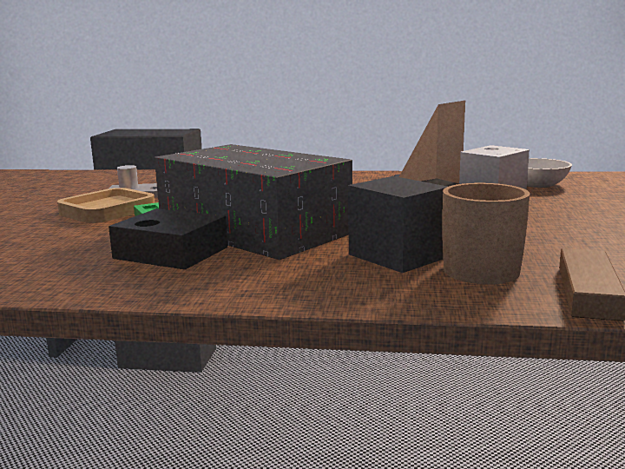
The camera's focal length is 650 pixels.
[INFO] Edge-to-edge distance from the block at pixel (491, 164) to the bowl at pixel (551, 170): 21 mm
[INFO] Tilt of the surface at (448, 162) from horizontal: 90 degrees
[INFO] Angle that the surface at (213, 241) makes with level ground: 90 degrees
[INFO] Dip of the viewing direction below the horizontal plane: 17 degrees
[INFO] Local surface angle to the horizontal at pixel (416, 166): 90 degrees
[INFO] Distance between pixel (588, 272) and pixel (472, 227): 111 mm
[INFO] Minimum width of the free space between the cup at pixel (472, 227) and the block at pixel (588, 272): 37 mm
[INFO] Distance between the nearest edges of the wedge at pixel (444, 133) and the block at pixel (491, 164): 40 mm
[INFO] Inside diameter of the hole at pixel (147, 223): 28 mm
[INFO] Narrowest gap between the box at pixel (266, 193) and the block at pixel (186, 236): 4 mm
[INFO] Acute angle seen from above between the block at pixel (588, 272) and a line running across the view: 74 degrees
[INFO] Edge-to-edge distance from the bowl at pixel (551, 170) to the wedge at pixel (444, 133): 73 mm
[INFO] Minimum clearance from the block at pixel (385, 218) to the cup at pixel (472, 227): 9 mm
